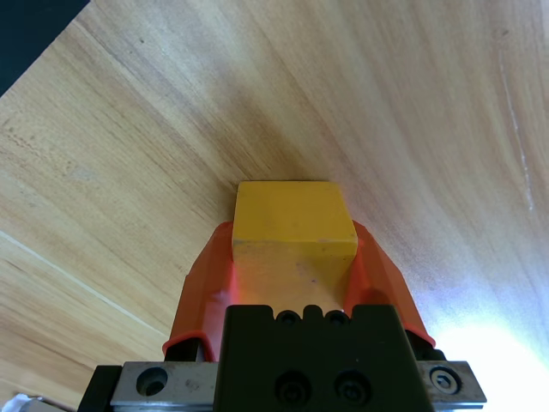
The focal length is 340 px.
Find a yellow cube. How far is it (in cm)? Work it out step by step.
Pixel: (294, 235)
Edge pixels: (232, 248), (356, 248)
Apparent size = 356 - 232 = 124 px
True size ≈ 4.1 cm
Depth = focal length · true size / apparent size = 340 · 4.1 / 124 = 11.2 cm
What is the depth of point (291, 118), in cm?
12.3
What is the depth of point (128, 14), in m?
0.102
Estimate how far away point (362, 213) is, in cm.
15.0
